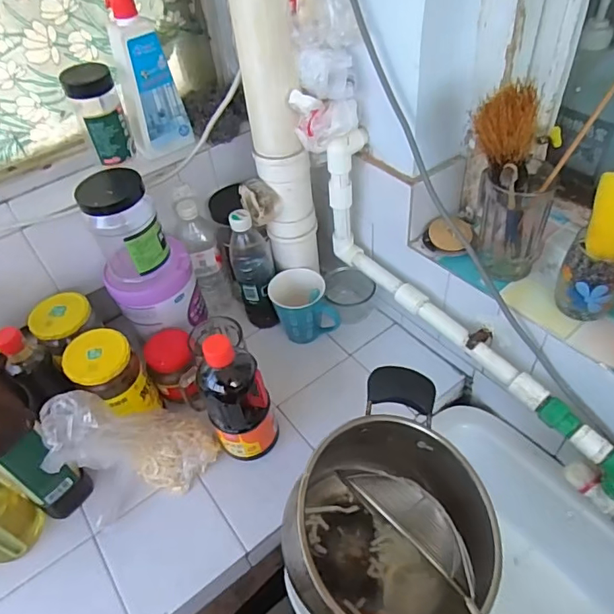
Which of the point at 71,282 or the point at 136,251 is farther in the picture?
the point at 71,282

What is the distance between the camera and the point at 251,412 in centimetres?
66.3

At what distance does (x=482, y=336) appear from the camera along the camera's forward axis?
0.684 meters

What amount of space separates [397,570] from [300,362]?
1.225ft

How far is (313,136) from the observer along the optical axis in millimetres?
664

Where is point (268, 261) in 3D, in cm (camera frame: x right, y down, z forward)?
(-6.3, -7.5, 81.1)

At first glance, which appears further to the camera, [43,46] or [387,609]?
[43,46]

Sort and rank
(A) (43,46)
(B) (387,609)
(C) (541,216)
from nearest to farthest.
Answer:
(B) (387,609) → (C) (541,216) → (A) (43,46)

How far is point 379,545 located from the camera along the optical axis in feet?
1.871

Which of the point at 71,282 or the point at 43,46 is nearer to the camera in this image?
the point at 43,46

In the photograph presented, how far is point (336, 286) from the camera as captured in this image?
34.79 inches

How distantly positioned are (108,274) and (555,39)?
2.138 ft

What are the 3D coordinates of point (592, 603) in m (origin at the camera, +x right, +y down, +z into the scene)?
(0.410, 0.426, 0.717)

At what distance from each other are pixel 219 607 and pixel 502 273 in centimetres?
77.8

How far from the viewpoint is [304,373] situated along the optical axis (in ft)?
2.742

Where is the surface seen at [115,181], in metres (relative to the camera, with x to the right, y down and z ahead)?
(-0.249, -0.164, 0.649)

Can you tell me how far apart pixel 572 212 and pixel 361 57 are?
0.346m

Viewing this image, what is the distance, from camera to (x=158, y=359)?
2.382 ft

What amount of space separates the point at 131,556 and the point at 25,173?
0.554 m

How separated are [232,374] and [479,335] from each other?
339 mm

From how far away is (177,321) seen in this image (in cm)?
75.9

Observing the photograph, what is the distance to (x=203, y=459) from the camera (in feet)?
2.278

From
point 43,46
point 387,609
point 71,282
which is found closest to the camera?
point 387,609
